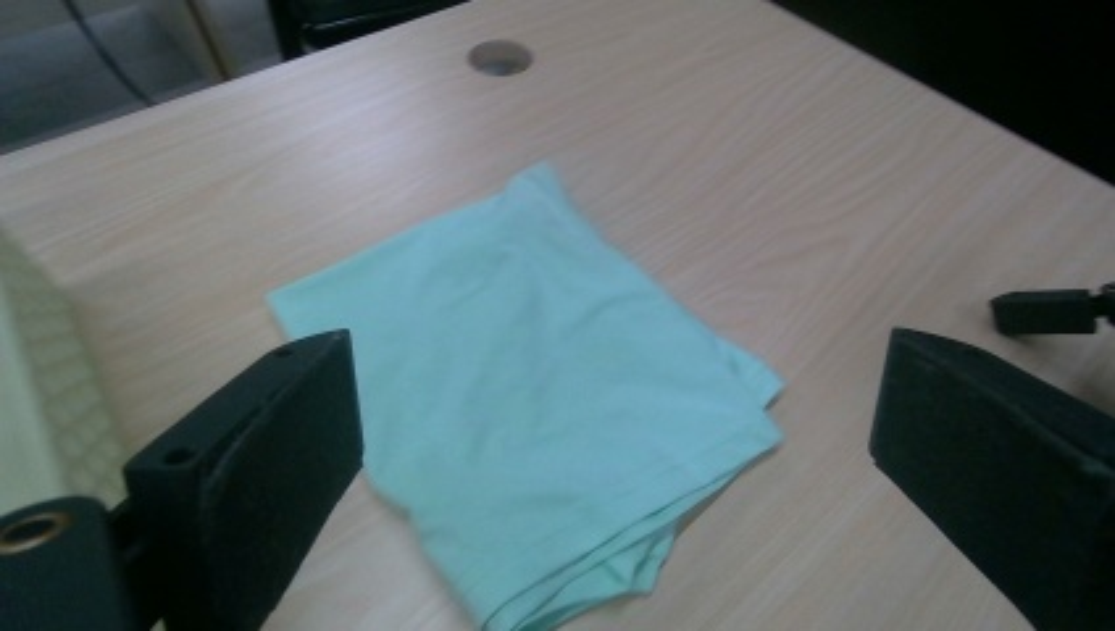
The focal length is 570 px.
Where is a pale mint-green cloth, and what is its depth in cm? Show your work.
Location: (564, 403)
Edge pixels: (379, 488), (685, 312)
Span in the image = sqrt((685 - 379)^2 + (488 - 312)^2) = 353 px
Physical span ≈ 16.4 cm
Depth = focal length * physical span / span in the image = 570 * 16.4 / 353 = 26.5 cm
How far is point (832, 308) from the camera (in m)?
0.312
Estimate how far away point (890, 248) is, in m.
0.340
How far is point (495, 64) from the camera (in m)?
0.429
